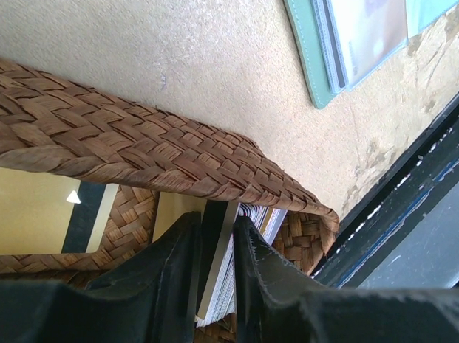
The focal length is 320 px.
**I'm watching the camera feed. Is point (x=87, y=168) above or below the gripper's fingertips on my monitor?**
above

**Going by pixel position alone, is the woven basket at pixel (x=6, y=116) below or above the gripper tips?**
above

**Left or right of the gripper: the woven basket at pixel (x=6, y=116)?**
left

